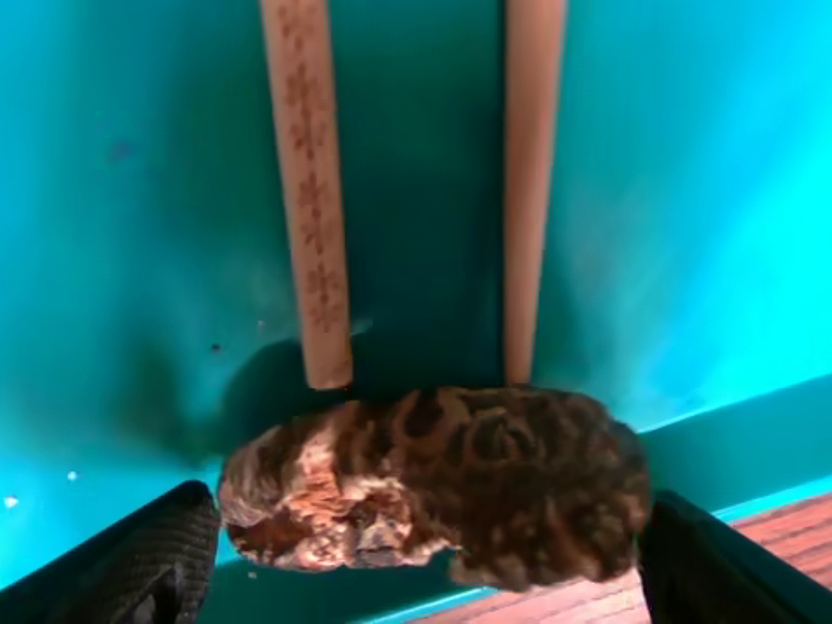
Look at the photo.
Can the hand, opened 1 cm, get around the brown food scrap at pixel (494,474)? no
